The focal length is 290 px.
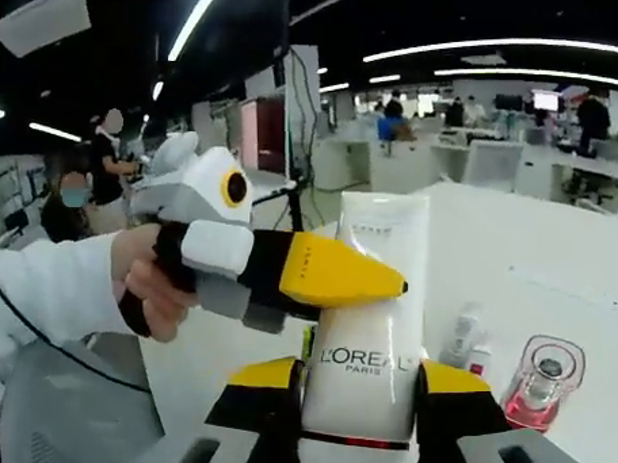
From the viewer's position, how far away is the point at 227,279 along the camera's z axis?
134 millimetres

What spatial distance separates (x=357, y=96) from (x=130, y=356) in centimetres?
573.6

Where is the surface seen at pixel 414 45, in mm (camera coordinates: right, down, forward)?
(1776, -3482, 4217)

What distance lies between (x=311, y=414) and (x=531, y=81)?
19.732 feet

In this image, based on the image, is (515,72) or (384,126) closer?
(384,126)

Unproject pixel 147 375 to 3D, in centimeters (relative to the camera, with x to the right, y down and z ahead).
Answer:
(-25.1, 20.7, 33.6)

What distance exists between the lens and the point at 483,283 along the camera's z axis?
428 millimetres

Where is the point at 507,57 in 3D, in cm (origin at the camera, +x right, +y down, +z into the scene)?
(350.1, -332.3, 362.5)

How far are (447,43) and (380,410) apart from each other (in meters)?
5.549

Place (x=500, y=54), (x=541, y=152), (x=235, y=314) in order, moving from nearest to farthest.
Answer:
(x=235, y=314), (x=541, y=152), (x=500, y=54)

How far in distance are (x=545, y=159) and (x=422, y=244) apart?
250.6 cm

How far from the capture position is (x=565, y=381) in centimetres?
8.3

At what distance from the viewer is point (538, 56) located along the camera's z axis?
3198mm

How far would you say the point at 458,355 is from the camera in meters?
0.270

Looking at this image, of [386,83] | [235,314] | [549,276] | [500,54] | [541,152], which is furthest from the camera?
[386,83]

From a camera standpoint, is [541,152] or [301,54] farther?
[301,54]

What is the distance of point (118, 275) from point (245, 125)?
0.815 metres

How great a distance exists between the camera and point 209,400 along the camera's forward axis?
0.295 metres

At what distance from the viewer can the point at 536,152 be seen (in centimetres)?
196.2

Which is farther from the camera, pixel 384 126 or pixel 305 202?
pixel 305 202

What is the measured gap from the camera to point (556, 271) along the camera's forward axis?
39.7 cm

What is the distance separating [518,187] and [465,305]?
207.6cm

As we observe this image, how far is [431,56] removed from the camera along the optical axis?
4.407 meters
